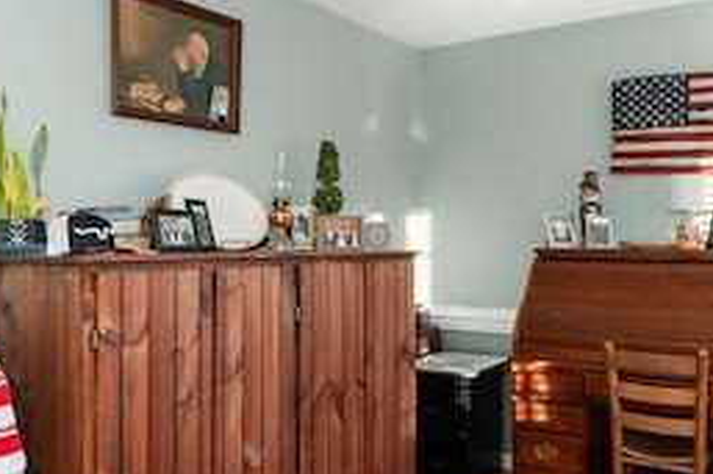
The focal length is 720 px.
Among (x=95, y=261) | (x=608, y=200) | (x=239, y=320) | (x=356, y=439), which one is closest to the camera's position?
(x=95, y=261)

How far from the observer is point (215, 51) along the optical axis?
3091mm

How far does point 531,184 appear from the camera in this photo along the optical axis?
402 centimetres

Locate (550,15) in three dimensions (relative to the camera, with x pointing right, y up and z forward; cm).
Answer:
(103, 116, 376)

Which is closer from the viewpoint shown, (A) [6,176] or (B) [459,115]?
(A) [6,176]

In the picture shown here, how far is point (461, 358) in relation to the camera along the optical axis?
4.04 meters

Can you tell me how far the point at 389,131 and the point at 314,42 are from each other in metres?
0.76

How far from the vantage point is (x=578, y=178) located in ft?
12.6

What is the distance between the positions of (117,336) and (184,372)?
0.90 feet

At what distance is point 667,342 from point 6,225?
8.20 feet

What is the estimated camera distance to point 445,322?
432cm

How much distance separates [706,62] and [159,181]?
2625 millimetres

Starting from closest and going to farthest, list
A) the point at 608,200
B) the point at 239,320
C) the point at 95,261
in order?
the point at 95,261 → the point at 239,320 → the point at 608,200

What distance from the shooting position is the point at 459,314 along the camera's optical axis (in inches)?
168

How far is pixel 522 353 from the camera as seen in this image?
3.29 meters

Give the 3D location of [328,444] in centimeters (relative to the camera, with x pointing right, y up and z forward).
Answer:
(-10, -82, 284)

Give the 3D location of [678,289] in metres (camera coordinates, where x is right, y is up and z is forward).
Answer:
(1.40, -0.23, 3.03)

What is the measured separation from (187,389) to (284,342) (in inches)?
17.7

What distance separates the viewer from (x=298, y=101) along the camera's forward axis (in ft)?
11.7

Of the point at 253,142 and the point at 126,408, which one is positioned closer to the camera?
the point at 126,408

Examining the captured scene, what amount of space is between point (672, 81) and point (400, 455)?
88.6 inches

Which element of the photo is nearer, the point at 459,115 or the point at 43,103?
the point at 43,103

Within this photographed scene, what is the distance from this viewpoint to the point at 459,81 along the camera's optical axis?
4271mm
